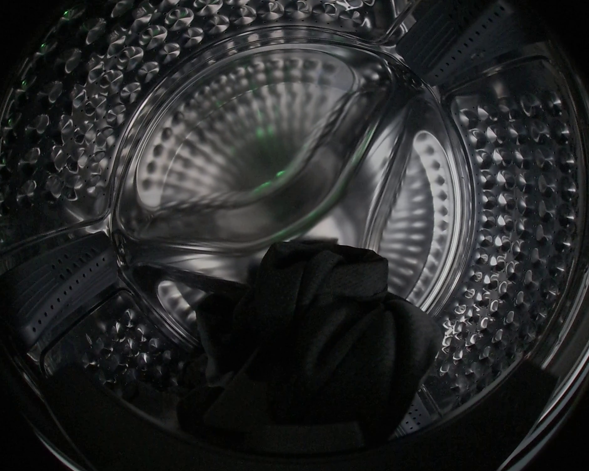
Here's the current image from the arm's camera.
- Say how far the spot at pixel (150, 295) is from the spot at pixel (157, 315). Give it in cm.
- Approximately 3.3 cm
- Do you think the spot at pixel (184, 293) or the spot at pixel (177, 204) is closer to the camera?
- The spot at pixel (177, 204)
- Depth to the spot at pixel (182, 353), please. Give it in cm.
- Approximately 18.1 cm
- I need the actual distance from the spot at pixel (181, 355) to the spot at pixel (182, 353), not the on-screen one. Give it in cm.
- Approximately 0.4 cm
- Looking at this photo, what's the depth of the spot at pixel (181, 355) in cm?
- Approximately 17.8 cm
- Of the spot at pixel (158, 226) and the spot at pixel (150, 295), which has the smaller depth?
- The spot at pixel (158, 226)
